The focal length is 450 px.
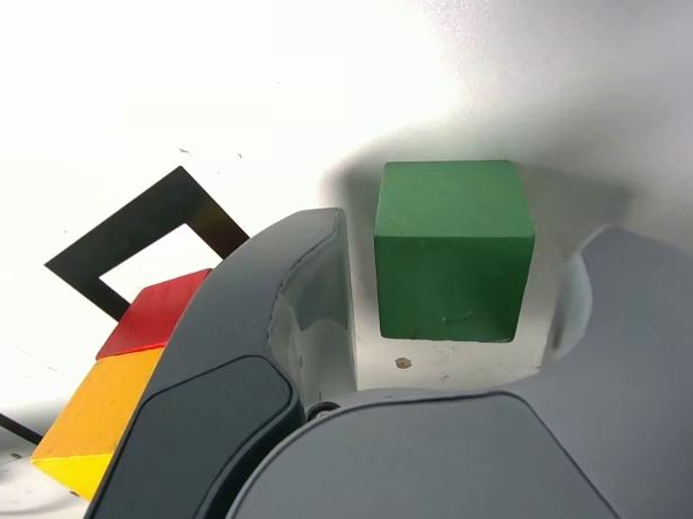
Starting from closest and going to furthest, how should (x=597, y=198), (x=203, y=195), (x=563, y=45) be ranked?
(x=563, y=45), (x=597, y=198), (x=203, y=195)

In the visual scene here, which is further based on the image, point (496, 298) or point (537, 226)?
point (537, 226)

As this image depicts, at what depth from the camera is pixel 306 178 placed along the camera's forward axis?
15.3 centimetres

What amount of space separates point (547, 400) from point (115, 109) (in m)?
0.151

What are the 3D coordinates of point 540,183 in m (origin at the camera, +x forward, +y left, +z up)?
(0.143, -0.062, 0.024)

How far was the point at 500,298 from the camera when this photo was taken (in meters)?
0.120

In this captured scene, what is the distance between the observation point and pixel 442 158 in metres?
0.142

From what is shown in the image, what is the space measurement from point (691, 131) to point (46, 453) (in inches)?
8.45

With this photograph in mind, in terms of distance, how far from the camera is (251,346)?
0.076 m

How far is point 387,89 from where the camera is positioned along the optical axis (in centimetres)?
13.0

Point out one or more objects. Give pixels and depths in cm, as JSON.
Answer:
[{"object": "red cube", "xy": [161, 311], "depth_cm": 17.7}, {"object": "green cube", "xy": [454, 248], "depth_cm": 11.3}]

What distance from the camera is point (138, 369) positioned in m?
0.153

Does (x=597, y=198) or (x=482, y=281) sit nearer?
(x=482, y=281)

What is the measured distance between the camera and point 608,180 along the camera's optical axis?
0.456 ft

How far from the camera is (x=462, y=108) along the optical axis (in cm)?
13.1

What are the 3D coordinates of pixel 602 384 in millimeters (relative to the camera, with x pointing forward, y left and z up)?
(61, -35, -17)

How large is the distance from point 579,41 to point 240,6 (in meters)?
0.091

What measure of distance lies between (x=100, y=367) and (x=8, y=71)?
0.345 ft
